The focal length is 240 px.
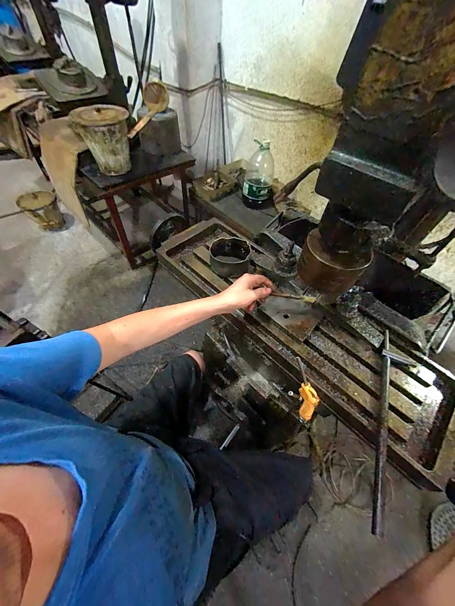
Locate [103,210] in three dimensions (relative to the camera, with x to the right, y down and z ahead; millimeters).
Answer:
(-1129, -839, 2171)

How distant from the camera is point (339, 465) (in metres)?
1.183

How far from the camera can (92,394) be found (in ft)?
4.139

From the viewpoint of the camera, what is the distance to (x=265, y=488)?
0.534m

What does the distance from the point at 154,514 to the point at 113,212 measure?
7.816 feet

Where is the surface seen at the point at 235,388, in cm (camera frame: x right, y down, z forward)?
(2.2, 23.9, 66.6)

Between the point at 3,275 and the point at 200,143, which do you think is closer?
the point at 3,275

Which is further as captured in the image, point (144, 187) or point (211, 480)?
point (144, 187)

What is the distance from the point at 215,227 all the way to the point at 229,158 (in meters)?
1.583

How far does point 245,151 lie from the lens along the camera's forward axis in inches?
74.84

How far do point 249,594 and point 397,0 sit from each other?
1563 mm

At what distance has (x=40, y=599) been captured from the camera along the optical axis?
0.477 feet

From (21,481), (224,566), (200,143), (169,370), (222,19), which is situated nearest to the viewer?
(21,481)

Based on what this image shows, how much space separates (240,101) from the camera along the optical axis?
5.661 feet

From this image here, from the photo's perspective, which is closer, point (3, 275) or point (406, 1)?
point (406, 1)

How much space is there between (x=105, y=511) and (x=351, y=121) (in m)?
0.496

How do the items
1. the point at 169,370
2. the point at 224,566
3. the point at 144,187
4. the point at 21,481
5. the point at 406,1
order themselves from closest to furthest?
the point at 21,481
the point at 406,1
the point at 224,566
the point at 169,370
the point at 144,187

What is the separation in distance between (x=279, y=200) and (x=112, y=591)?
1.628m

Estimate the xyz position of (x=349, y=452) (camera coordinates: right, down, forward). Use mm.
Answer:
(588, 721, 1149)

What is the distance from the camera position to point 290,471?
22.28 inches

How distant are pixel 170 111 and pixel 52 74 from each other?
57.4 cm

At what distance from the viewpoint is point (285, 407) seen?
0.660 metres

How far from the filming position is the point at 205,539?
437mm
